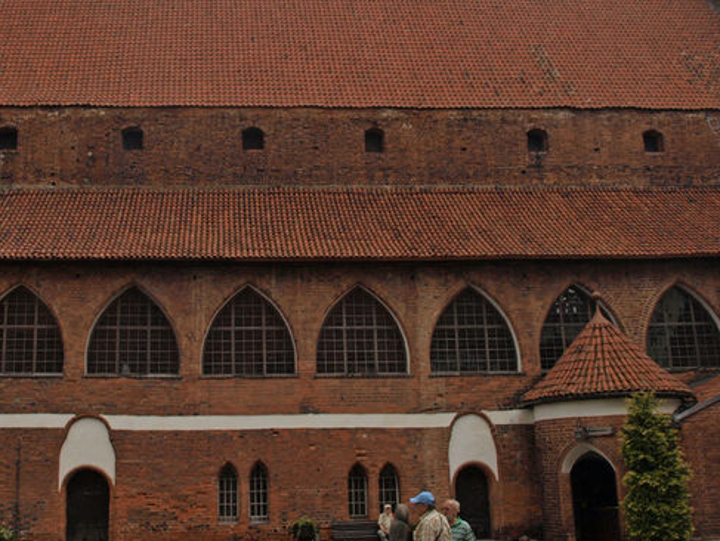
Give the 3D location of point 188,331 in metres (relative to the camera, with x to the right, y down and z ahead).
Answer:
(-4.10, 1.47, 22.96)

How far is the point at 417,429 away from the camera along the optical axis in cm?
2318

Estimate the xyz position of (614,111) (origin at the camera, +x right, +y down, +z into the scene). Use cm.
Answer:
(716, -451, 2804)

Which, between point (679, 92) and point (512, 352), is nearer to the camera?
point (512, 352)

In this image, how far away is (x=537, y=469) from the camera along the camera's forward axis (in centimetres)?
2315

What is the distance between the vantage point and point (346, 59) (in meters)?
29.0

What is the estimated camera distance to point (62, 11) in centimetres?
2971

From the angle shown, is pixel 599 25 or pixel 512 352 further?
pixel 599 25

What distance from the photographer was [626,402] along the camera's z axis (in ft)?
70.4

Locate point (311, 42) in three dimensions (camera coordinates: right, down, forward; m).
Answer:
(-1.50, -7.02, 29.54)

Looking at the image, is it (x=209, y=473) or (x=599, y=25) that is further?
(x=599, y=25)

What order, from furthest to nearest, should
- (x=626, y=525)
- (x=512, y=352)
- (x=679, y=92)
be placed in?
1. (x=679, y=92)
2. (x=512, y=352)
3. (x=626, y=525)

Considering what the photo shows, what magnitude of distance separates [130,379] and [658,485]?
11666mm

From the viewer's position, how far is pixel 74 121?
25884 millimetres

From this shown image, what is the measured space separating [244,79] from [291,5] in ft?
15.4

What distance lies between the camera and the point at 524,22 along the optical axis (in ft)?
102

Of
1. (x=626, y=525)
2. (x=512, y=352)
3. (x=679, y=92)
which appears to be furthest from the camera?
(x=679, y=92)

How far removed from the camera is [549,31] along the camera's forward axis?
3091 centimetres

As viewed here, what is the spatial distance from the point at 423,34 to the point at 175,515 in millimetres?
16596

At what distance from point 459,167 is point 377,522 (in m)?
10.1

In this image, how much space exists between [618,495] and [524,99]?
11861 mm

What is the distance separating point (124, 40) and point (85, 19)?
1788mm

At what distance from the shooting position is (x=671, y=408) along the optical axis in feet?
71.5
